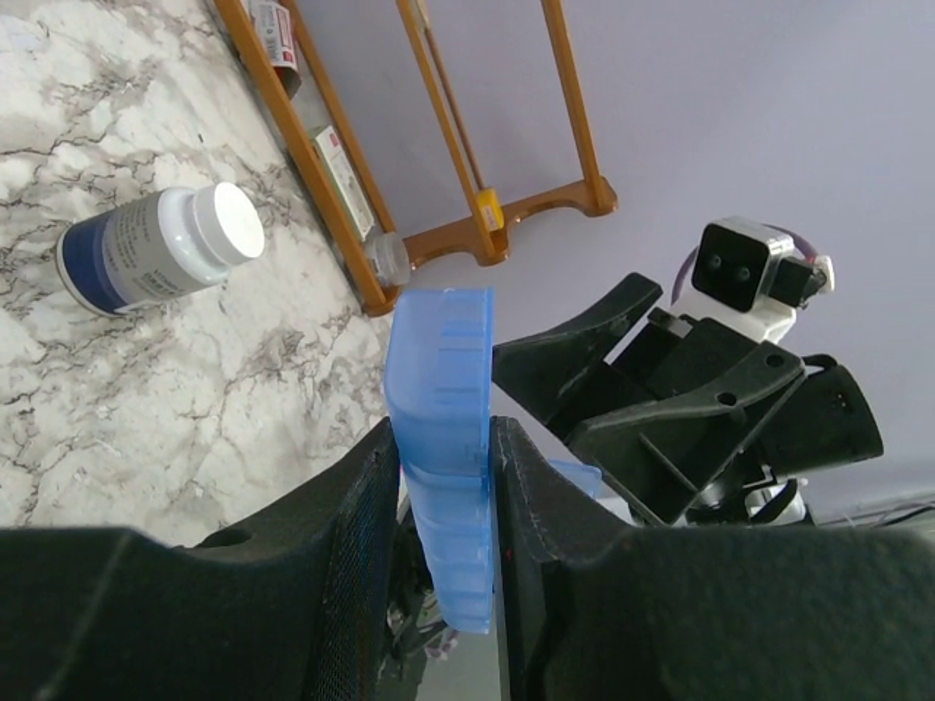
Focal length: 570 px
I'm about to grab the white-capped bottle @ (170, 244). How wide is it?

about 4.8 cm

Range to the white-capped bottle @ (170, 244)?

about 26.2 cm

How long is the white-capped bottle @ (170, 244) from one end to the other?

about 9.5 cm

